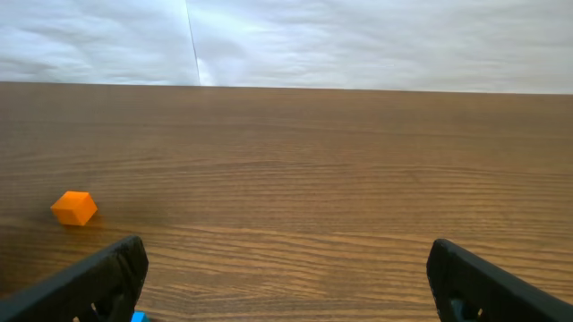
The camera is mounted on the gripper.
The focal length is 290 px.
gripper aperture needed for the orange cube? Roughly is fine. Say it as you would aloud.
Forty-one millimetres
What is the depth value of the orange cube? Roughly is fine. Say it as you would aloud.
Three hundred eight millimetres
